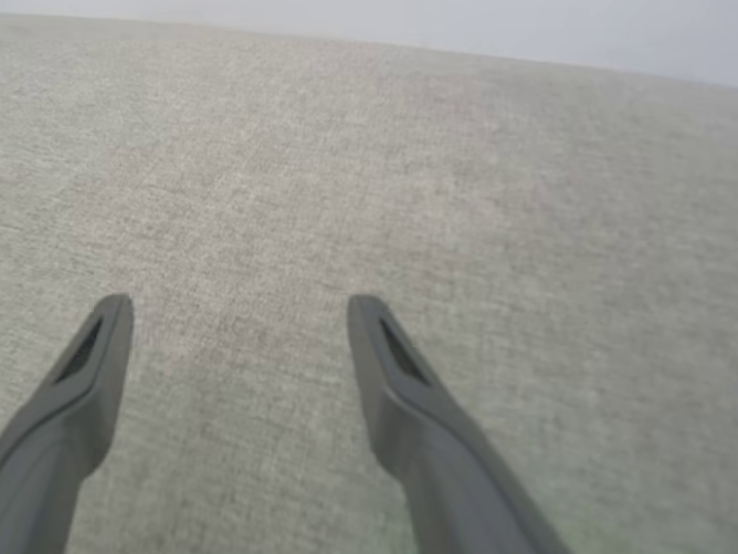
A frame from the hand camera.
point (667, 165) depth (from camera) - 0.21 m
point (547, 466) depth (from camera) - 0.11 m
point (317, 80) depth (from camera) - 0.25 m
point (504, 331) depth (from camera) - 0.14 m
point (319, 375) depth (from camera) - 0.12 m
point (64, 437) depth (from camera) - 0.07 m
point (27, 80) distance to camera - 0.22 m
